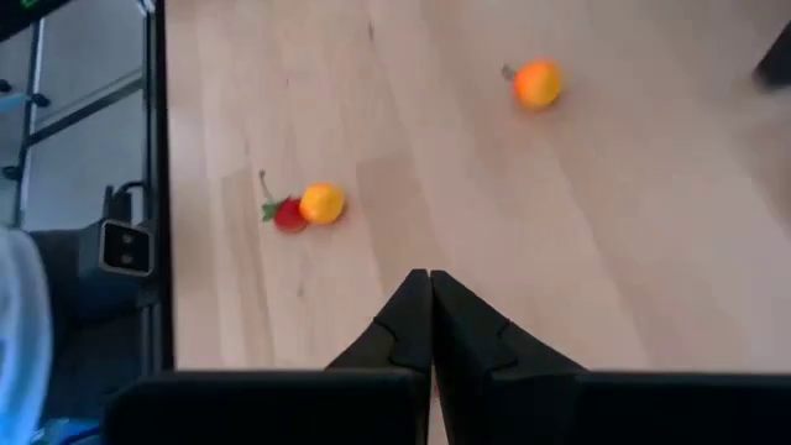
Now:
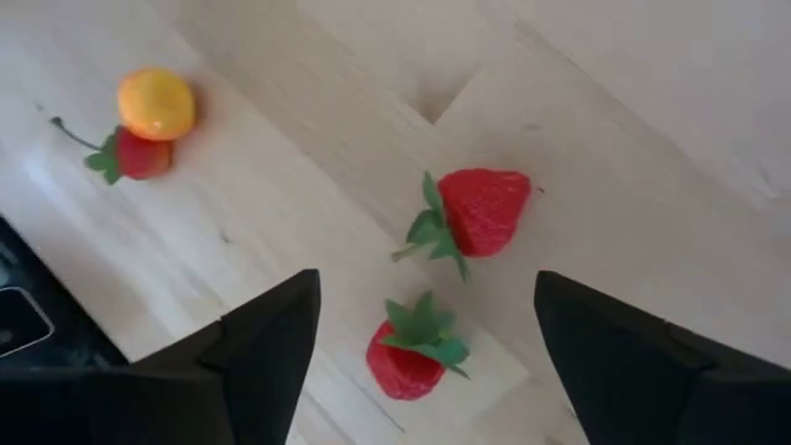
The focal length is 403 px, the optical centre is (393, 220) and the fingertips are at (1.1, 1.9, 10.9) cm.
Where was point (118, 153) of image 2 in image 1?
[280, 209]
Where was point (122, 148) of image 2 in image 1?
[285, 209]
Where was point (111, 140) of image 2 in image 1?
[282, 201]
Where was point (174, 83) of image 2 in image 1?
[337, 197]
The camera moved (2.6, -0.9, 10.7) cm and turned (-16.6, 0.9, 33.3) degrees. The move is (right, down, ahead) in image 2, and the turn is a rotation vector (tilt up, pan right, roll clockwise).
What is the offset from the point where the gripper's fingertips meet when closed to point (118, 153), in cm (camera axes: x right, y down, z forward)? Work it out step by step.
In image 1: (280, 209)
Lens distortion: small
Without the rotation = (280, 209) rotated by (16.6, -0.9, -33.3) degrees = (250, 164)
Shift in x = 250 − 118 = 132 px
Pixels from centre = 250 − 393 = -143 px
Depth = (focal length × move right − pixels from centre × move ahead) ÷ shift = (403 × 2.6 − (-143) × 10.7) ÷ 132 = (1047.8 − (-1530.1)) ÷ 132 = 2577.9 ÷ 132 = 19.5 cm
Right of the camera ≈ -13.5 cm
Down from the camera ≈ -3.3 cm
From the fingertips = (right, down, depth) − fingertips = (-13.5, -3.3, 19.5) − (1.1, 1.9, 10.9) = (-14.6, -5.2, 8.6) cm
Would closing now pinch that exact spot? no
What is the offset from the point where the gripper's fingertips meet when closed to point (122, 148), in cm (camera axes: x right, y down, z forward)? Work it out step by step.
In image 1: (285, 209)
Lens distortion: small
Without the rotation = (285, 209) rotated by (16.6, -0.9, -33.3) degrees = (254, 161)
Shift in x = 254 − 122 = 132 px
Pixels from centre = 254 − 393 = -139 px
Depth = (focal length × move right − pixels from centre × move ahead) ÷ shift = (403 × 2.6 − (-139) × 10.7) ÷ 132 = (1047.8 − (-1487.3)) ÷ 132 = 2535.1 ÷ 132 = 19.2 cm
Right of the camera = (x − centre x) × depth ÷ focal length = (122 − 393) × 19.2 ÷ 403 = -12.9 cm
Down from the camera = (y − centre y) × depth ÷ focal length = (148 − 220) × 19.2 ÷ 403 = -3.4 cm
From the fingertips = (right, down, depth) − fingertips = (-12.9, -3.4, 19.2) − (1.1, 1.9, 10.9) = (-14.0, -5.3, 8.3) cm
Would closing now pinch that exact spot? no
